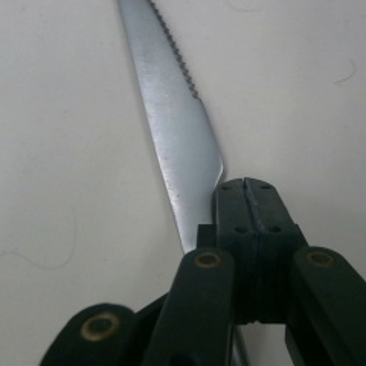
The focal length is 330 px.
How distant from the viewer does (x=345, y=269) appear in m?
0.07

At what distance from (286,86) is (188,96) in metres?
0.04

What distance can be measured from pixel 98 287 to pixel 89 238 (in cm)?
1.7

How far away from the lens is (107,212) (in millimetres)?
120

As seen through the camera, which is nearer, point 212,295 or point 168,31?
point 212,295

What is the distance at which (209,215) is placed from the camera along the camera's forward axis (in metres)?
0.10

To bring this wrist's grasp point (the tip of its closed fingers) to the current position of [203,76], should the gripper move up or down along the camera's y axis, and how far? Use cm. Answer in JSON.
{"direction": "up", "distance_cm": 4.8}

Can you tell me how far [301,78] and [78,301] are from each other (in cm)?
11.4

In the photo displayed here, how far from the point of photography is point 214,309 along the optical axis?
0.185 feet

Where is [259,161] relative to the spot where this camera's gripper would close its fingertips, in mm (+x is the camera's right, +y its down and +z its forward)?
(7, -16, 7)

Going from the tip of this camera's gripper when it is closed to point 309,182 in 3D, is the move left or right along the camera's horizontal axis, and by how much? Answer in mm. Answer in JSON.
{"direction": "right", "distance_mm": 24}

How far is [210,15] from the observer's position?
0.13 m

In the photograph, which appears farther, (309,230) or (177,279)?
(309,230)

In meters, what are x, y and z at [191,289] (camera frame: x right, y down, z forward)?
(0.002, 0.020, 0.062)

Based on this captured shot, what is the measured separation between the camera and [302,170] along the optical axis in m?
0.12

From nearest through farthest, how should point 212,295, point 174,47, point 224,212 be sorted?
point 212,295, point 224,212, point 174,47

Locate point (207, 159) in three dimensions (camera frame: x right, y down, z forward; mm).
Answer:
(9, -8, 111)

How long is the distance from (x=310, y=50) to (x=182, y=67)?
0.165 ft

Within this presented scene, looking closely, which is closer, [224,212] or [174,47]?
[224,212]

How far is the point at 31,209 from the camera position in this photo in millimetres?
123

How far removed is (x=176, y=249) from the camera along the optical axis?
0.369ft

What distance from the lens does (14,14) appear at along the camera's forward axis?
139 millimetres

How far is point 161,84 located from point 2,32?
2.66 inches

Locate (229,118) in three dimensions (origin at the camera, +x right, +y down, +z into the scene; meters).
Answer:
(0.018, -0.024, 0.123)

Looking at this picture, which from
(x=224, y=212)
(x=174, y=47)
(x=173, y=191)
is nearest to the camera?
(x=224, y=212)

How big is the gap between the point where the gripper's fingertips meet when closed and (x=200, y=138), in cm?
3.0

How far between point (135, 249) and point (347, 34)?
0.379ft
